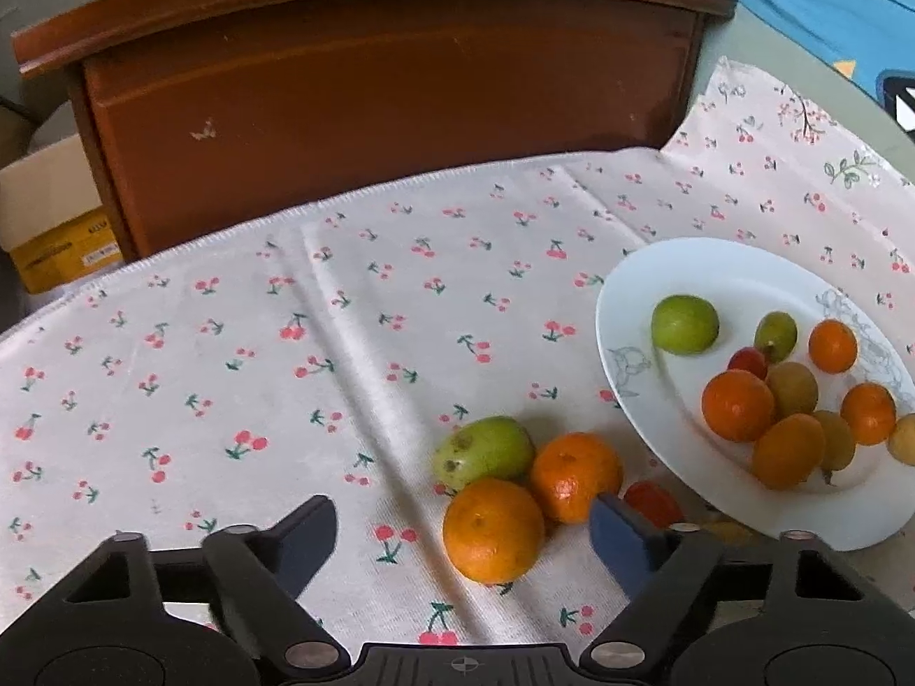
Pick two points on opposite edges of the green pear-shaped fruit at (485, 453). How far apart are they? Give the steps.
Physical span ≈ 3.7 cm
Opposite edges: (431, 464), (534, 444)
Span in pixels = √((534 − 431)² + (464 − 444)²) = 105 px
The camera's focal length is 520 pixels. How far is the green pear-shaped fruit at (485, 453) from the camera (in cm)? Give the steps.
Distance from the camera = focal length × physical span ÷ span in pixels = 520 × 3.7 ÷ 105 = 18.3 cm
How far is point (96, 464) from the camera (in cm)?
18.6
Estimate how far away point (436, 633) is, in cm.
15.6
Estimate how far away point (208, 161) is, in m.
0.26
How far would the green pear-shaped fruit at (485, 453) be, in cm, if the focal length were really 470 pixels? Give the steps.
Distance from the camera = focal length × physical span ÷ span in pixels = 470 × 3.7 ÷ 105 = 16.6 cm
